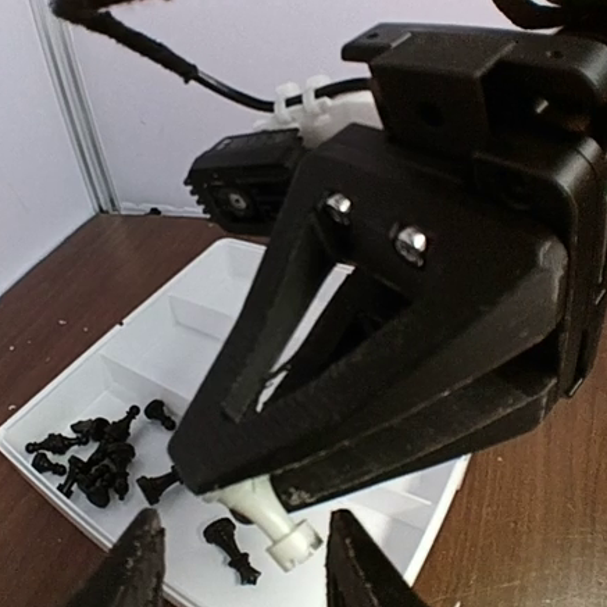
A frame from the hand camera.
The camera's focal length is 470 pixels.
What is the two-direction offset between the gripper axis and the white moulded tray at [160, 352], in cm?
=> 7.1 to the left; 11.9 down
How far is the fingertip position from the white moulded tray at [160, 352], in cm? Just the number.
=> 29.8
